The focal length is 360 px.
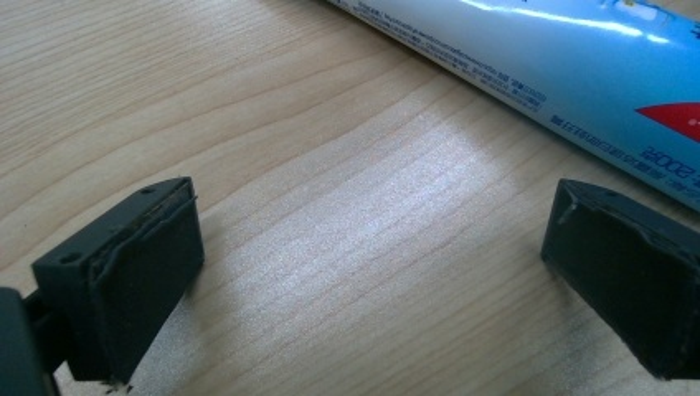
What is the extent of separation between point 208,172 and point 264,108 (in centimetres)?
2.8

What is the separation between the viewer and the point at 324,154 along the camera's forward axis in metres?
0.111

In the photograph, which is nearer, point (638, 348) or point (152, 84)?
point (638, 348)

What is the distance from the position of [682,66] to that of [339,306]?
0.327ft

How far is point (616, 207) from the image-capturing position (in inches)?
2.62

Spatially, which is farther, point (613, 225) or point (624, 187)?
point (624, 187)

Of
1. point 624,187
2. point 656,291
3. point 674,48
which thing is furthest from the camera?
point 624,187

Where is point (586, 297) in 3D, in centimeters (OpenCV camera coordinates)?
(5.0, 2.1, 7.4)

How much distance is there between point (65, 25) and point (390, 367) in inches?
6.27

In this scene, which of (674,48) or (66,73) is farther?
(66,73)

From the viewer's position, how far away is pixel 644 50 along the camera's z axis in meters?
0.085

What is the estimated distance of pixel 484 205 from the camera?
10.6 cm

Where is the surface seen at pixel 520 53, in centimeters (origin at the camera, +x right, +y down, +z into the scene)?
(4.7, -4.0, 9.8)

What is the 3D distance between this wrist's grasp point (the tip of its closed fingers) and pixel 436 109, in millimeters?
42

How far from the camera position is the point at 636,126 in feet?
0.292

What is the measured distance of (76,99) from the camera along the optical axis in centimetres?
11.7

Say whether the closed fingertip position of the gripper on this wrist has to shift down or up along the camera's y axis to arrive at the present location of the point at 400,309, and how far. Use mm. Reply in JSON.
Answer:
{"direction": "down", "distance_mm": 22}

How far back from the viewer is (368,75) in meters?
0.123

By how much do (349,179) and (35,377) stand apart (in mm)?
79

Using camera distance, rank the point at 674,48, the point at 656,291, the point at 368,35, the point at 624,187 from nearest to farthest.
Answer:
the point at 656,291, the point at 674,48, the point at 624,187, the point at 368,35

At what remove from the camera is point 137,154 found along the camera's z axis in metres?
0.109

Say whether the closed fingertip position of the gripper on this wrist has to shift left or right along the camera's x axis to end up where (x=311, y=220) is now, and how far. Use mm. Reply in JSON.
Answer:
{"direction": "left", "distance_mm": 21}

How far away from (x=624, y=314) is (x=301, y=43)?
4.72 inches

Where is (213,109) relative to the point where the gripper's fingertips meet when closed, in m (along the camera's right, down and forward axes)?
(-0.054, -0.036, 0.003)

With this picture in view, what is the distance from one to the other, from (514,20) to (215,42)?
0.098 m

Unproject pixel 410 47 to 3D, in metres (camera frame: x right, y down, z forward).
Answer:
(0.020, -0.051, 0.121)

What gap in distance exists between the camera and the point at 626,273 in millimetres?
63
